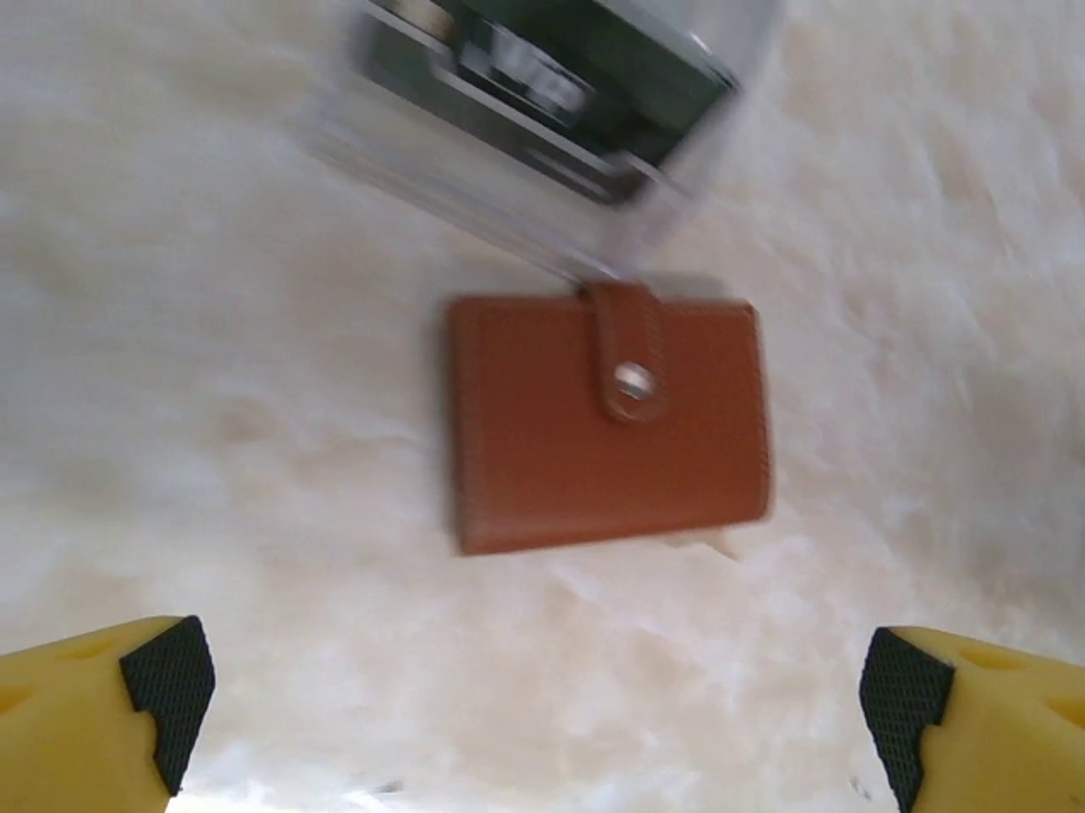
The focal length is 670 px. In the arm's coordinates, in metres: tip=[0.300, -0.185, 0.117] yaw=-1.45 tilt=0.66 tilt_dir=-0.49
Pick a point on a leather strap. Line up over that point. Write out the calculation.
Leather strap: pixel (628, 314)
Where the gripper would land: (385, 555)
Gap right in the picture ≈ 0.066 m
Gap up in the picture ≈ 0.072 m
Picture right, in the arm's axes = (cos(yaw), sin(yaw)) = (cos(-1.45), sin(-1.45)) = (0.121, -0.993)
Picture up, in the arm's axes = (-sin(yaw), cos(yaw)) = (0.993, 0.121)
Move = gap right × picture right + gap up × picture up = 0.066 × (0.121, -0.993) + 0.072 × (0.993, 0.121) = (0.079, -0.057) m
Target = tip + move = (0.300, -0.185) + (0.079, -0.057) = (0.379, -0.242) m
Distance to move = √(0.079² + (-0.057)²) = 0.097 m
Lined up already (within 0.02 m)? 0.097 ≥ 0.02, so no
